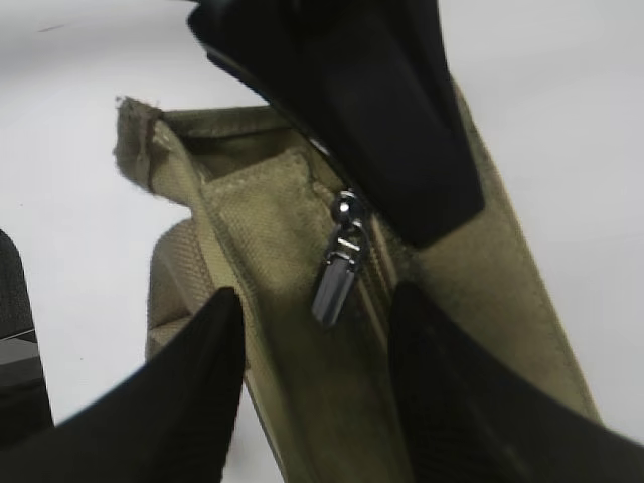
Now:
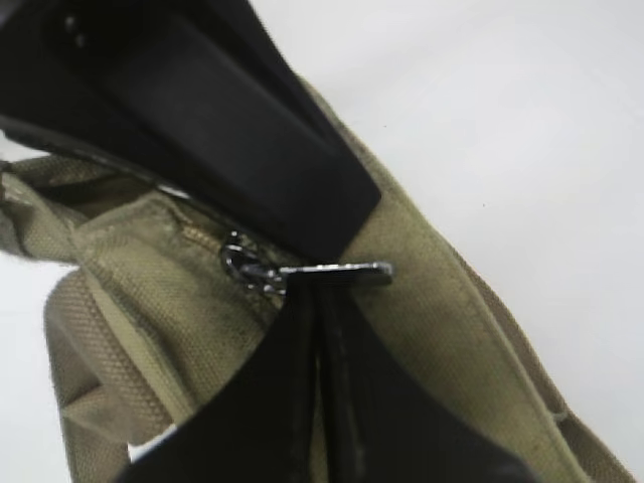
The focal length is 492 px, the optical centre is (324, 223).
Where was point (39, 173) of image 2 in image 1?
[182, 124]
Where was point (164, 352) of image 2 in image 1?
[258, 305]
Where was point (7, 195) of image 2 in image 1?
[154, 138]
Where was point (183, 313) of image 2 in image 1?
[281, 276]
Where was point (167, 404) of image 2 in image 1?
[250, 350]
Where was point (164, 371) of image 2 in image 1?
[255, 322]
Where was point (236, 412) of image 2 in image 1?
on the gripper
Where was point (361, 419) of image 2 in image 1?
on the gripper
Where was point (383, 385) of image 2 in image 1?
on the gripper
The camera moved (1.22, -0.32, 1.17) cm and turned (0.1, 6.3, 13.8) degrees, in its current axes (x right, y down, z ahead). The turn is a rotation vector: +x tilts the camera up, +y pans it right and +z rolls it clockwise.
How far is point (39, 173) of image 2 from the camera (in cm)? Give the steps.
Match in image 1: (182, 124)
Lens distortion: small
Without the rotation = (182, 124) rotated by (-0.1, -6.3, -13.8) degrees = (101, 166)
Parallax in x = 101 - 39 = 62 px
Pixels from centre = 101 - 324 = -223 px
Depth = (focal length * move right - pixels from centre * move ahead) / parallax = (492 * 1.22 - (-223) * 1.17) / 62 = (600.24 - (-260.91)) / 62 = 861.15 / 62 = 13.9 cm
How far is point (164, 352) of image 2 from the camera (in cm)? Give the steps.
Match in image 1: (258, 305)
Lens distortion: small
Without the rotation = (258, 305) rotated by (-0.1, -6.3, -13.8) degrees = (225, 328)
Parallax in x = 225 - 164 = 61 px
Pixels from centre = 225 - 324 = -99 px
Depth = (focal length * move right - pixels from centre * move ahead) / parallax = (492 * 1.22 - (-99) * 1.17) / 61 = (600.24 - (-115.83)) / 61 = 716.07 / 61 = 11.7 cm
